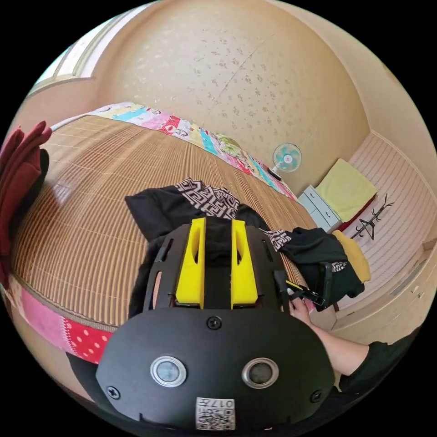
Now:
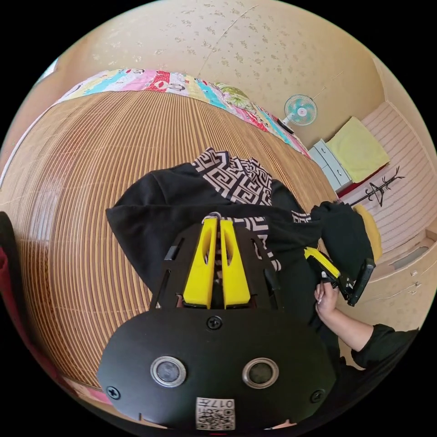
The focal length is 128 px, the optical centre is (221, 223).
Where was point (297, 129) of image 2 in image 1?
[285, 175]
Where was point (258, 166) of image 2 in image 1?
[227, 193]
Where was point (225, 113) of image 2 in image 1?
[214, 158]
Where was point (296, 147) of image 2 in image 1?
[280, 190]
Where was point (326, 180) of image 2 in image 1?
[310, 219]
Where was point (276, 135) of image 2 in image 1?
[260, 179]
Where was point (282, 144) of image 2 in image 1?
[264, 186]
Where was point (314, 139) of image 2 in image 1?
[303, 186]
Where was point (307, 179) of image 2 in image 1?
[284, 214]
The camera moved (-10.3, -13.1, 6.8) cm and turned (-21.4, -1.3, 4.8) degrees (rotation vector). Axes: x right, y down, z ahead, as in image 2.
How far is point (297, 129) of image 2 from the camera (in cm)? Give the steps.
Same point in image 1: (285, 175)
Lens distortion: too large to triangulate
Depth ≈ 155.8 cm
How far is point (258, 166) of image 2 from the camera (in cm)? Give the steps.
Same point in image 1: (227, 193)
Lens distortion: too large to triangulate
Depth ≈ 41.1 cm
